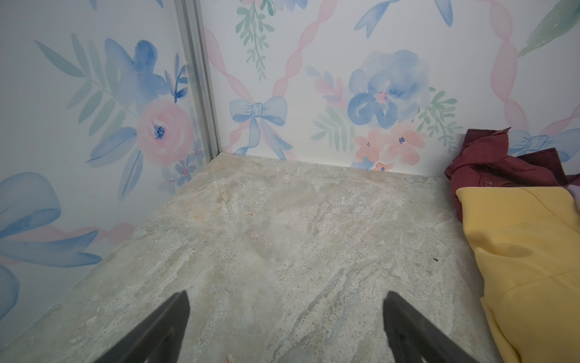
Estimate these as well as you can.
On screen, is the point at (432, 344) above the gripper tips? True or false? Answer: false
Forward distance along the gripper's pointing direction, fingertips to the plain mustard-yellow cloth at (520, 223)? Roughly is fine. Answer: 15 cm
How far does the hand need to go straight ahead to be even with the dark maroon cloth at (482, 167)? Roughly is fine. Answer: 27 cm
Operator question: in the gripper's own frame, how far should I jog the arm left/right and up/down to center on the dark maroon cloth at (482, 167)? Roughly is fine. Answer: right: 35 cm, down: 4 cm
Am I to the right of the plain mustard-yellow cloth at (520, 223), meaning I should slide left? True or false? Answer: false
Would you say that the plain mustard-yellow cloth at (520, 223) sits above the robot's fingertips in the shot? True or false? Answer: true
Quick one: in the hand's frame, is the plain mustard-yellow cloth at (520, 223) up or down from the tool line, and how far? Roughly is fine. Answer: down: 7 cm
